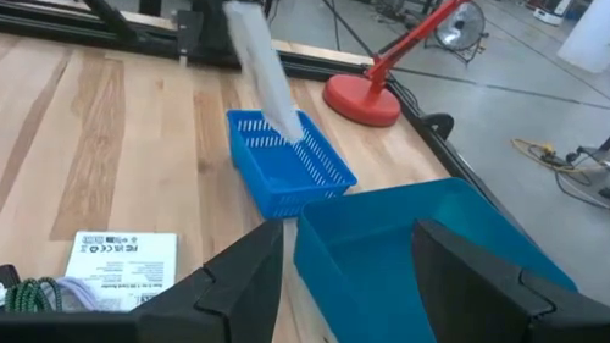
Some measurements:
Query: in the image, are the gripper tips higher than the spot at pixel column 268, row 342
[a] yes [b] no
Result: a
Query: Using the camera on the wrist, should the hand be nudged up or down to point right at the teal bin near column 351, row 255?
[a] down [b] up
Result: a
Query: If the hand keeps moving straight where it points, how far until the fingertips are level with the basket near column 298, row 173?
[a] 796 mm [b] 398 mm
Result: b
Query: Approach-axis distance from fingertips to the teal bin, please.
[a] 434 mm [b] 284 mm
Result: b
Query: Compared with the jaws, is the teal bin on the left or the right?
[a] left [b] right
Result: b
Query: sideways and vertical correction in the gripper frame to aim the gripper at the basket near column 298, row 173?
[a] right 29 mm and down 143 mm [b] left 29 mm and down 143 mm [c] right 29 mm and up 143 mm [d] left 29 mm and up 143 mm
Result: b
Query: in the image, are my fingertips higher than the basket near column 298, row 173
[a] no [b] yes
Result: a
